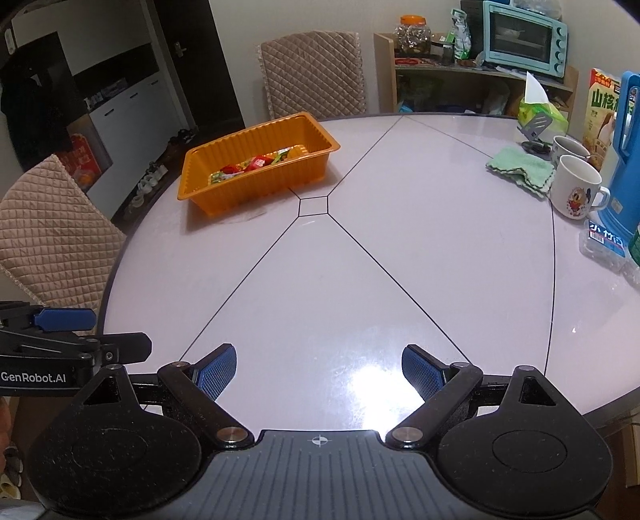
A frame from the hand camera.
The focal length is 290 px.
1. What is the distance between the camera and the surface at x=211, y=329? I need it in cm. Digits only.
34.6
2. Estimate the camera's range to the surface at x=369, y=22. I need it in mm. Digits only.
1012
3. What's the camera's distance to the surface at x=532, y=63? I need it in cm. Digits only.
79.7
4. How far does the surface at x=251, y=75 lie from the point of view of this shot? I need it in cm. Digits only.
125.0
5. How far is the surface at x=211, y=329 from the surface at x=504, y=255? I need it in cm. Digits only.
39.3
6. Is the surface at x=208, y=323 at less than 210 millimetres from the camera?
no
